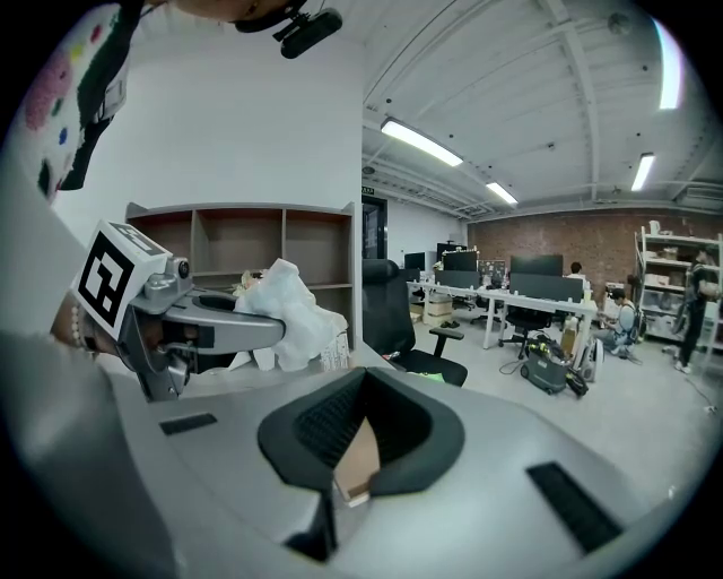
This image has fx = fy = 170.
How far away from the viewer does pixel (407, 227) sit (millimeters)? 4233 millimeters
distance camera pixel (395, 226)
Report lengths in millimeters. 4098 millimeters
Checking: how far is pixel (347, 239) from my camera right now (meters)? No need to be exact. 0.67 meters
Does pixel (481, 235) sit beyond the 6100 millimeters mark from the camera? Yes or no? no
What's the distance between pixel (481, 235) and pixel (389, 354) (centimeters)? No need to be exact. 518 centimeters
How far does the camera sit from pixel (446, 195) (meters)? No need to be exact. 3.50 meters
